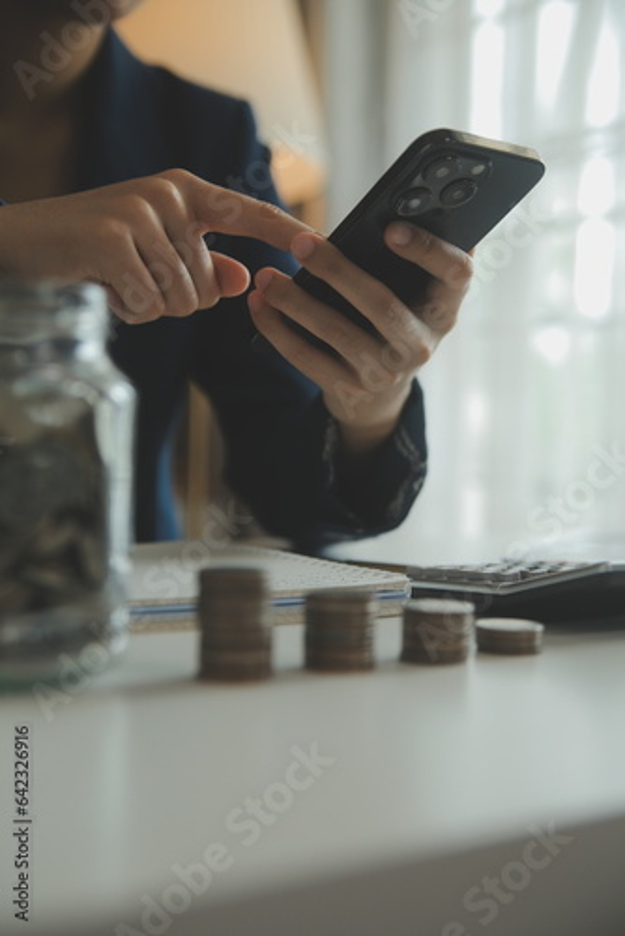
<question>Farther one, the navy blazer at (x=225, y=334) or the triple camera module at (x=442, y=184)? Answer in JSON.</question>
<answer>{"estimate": "navy blazer"}</answer>
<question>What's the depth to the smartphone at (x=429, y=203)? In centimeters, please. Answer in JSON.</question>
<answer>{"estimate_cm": 70.3}</answer>
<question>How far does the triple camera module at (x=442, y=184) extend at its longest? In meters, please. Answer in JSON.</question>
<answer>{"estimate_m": 0.047}</answer>
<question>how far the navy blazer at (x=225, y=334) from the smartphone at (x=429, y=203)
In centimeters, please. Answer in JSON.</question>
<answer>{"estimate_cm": 38.3}</answer>
